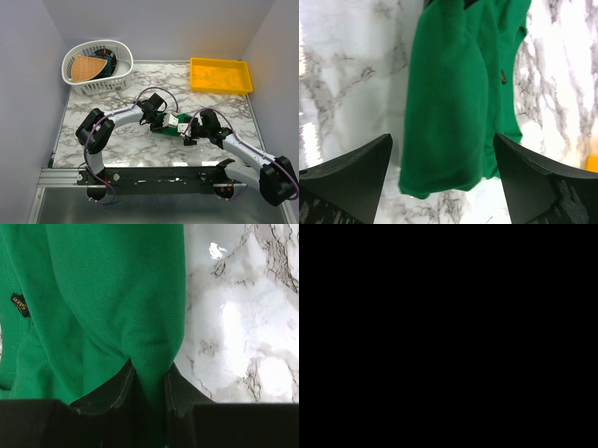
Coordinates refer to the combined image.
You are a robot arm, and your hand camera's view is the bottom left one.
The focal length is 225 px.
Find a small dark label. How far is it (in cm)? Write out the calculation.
Pixel: (19, 305)
Endpoints: (14, 293), (26, 317)
Size in pixels = √((26 − 14)² + (317 − 293)²) = 27 px
Actual size ≈ 2.0 cm
Depth = focal length × actual size / size in pixels = 225 × 2.0 / 27 = 16.7 cm
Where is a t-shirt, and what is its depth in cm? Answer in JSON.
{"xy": [108, 281], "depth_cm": 12.0}
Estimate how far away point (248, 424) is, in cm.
3.2
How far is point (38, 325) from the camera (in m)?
0.15
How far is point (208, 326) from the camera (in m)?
0.18
